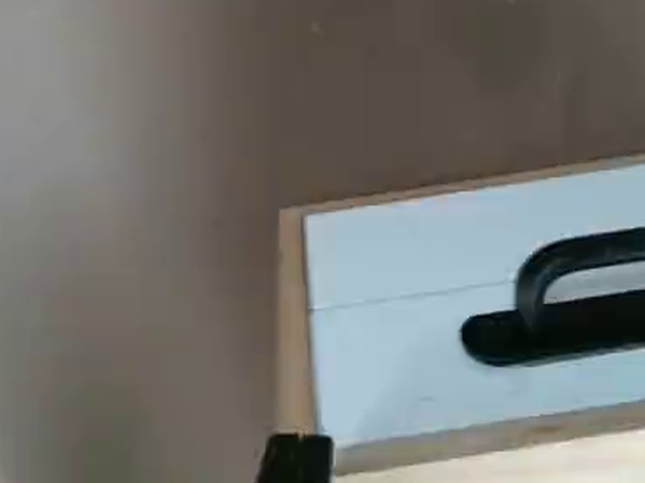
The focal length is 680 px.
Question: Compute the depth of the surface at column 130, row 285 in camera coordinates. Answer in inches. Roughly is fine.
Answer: 15

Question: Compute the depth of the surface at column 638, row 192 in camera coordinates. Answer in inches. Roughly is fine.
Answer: 11

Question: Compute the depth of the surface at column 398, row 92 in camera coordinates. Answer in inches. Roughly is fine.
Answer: 14

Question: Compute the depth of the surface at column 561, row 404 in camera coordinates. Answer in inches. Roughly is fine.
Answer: 7

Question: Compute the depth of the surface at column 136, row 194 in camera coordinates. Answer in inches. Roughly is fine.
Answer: 14

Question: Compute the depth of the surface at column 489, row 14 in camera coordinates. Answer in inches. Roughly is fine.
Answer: 13

